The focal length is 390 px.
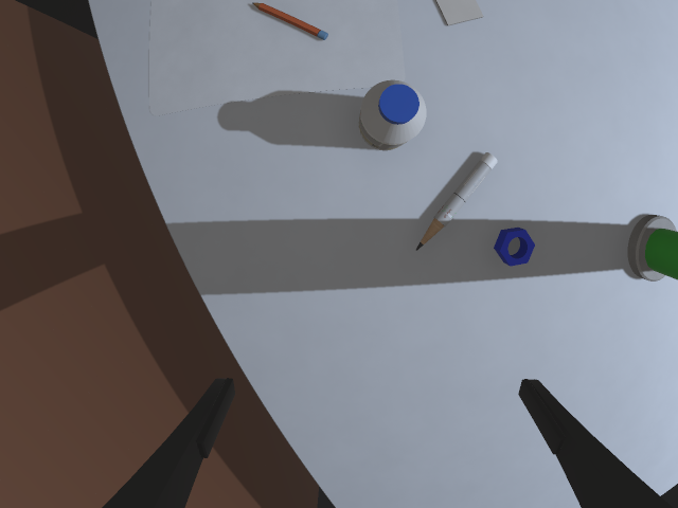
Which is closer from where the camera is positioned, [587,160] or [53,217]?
[587,160]

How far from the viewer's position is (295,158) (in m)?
0.401

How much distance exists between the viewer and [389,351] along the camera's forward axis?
0.442m

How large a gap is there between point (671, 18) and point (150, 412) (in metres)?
1.084

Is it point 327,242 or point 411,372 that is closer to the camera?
point 327,242

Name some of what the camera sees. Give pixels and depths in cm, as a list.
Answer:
- bottle (394,112): 27.1 cm
- nut (521,251): 40.5 cm
- tile (459,11): 35.9 cm
- marker (460,196): 38.8 cm
- pencil (291,20): 36.2 cm

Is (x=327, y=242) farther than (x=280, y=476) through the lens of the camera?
No

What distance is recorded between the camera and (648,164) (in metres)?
0.385

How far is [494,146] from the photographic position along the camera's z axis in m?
0.392

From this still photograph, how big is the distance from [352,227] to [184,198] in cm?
19.3

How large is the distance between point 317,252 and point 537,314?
0.916 ft

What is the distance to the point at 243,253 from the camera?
42.3 cm

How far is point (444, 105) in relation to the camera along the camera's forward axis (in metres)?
0.385

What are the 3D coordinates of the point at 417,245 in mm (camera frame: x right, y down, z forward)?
(86, -10, 416)

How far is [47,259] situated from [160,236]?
1.356ft

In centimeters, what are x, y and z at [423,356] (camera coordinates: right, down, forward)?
(10.0, 12.2, 44.2)

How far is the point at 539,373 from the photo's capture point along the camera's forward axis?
44.4cm

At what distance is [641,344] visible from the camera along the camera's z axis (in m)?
0.435
